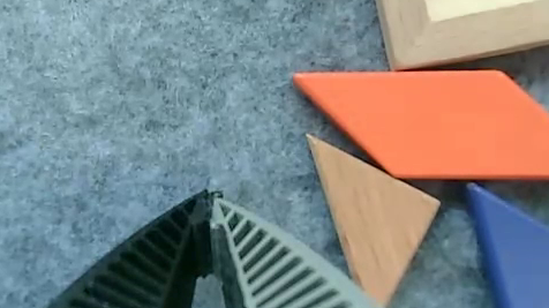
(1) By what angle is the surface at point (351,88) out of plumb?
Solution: 89 degrees
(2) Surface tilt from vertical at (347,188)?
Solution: 89 degrees
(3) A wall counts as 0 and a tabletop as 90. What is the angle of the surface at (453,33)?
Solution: 84 degrees
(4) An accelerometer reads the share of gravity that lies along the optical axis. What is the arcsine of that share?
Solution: 87 degrees
